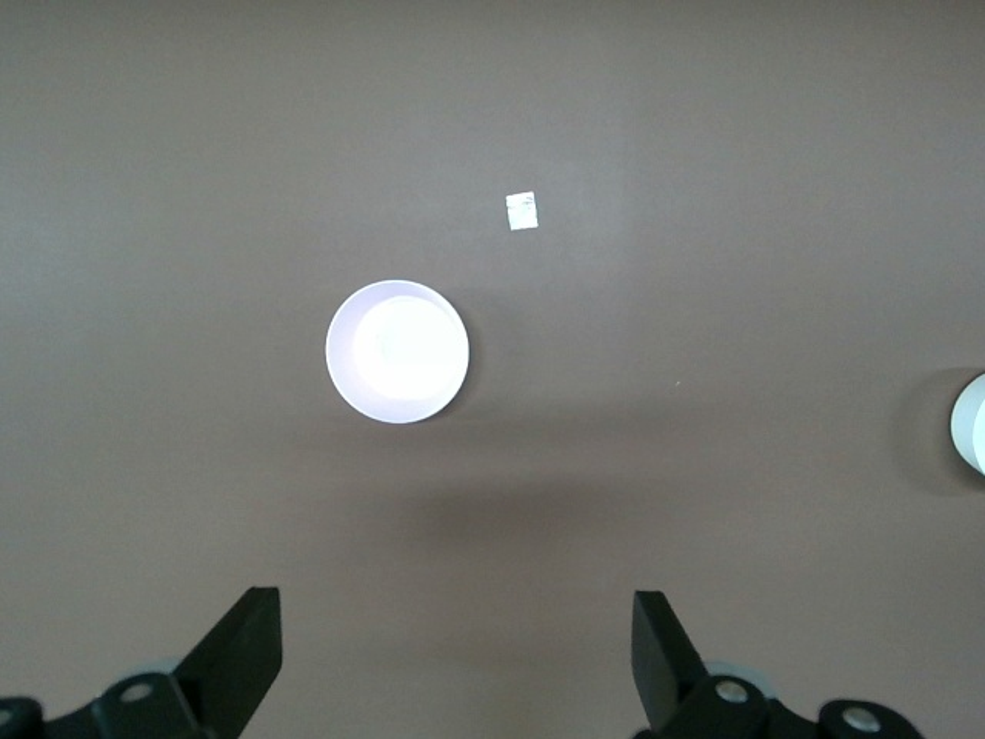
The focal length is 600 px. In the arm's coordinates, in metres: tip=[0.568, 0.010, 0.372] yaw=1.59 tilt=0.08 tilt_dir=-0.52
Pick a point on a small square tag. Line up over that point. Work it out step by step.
Small square tag: pixel (522, 210)
Going straight down, the gripper lands at: (502, 380)
Error right in the image ≈ 0.019 m
Error up in the image ≈ 0.149 m
Image right, in the arm's axes = (cos(yaw), sin(yaw)) = (cos(1.59), sin(1.59)) = (-0.019, 1.000)
Image up, in the arm's axes = (-sin(yaw), cos(yaw)) = (-1.000, -0.019)
Move = error right × image right + error up × image up = 0.019 × (-0.019, 1.000) + 0.149 × (-1.000, -0.019) = (-0.149, 0.016) m
Target = tip + move = (0.568, 0.010) + (-0.149, 0.016) = (0.419, 0.026) m
Distance to move = √((-0.149)² + 0.016²) = 0.150 m
Lined up before moving (within 0.02 m)? 0.150 ≥ 0.02, so no
